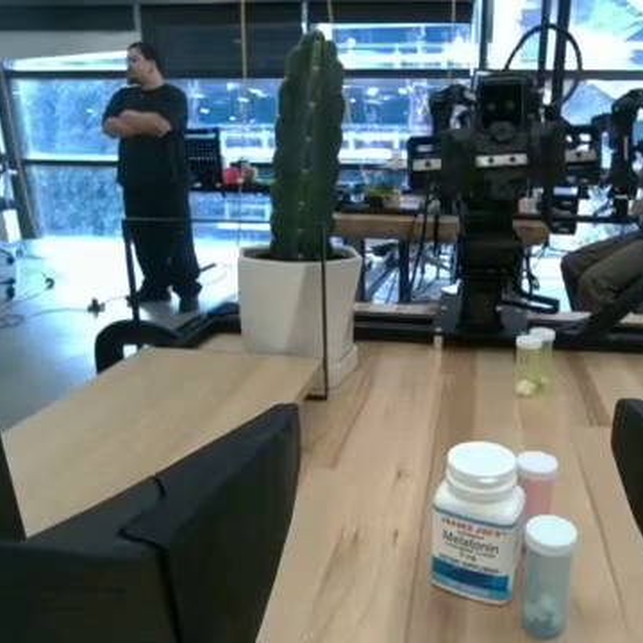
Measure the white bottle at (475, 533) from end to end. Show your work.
Actual size ≈ 9.0 cm
Edge pixels: (470, 597), (483, 442)
Size in the image = √((483 − 470)² + (597 − 442)²) = 156 px
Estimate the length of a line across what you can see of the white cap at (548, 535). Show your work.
Actual size ≈ 2.5 cm
Edge pixels: (526, 535), (576, 535)
Size in the image = 576 − 526 = 50 px
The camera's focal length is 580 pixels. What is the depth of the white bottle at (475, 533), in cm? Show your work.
Distance = focal length × actual size ÷ size in the image = 580 × 9.0 ÷ 156 = 33.5 cm
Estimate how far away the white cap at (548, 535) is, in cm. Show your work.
Distance = focal length × actual size ÷ size in the image = 580 × 2.5 ÷ 50 = 29.0 cm
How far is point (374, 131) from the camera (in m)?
3.880
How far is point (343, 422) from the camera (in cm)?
55.4
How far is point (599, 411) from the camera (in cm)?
57.9
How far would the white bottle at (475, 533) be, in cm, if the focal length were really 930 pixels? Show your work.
Distance = focal length × actual size ÷ size in the image = 930 × 9.0 ÷ 156 = 53.7 cm
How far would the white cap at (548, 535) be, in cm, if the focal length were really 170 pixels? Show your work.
Distance = focal length × actual size ÷ size in the image = 170 × 2.5 ÷ 50 = 8.5 cm
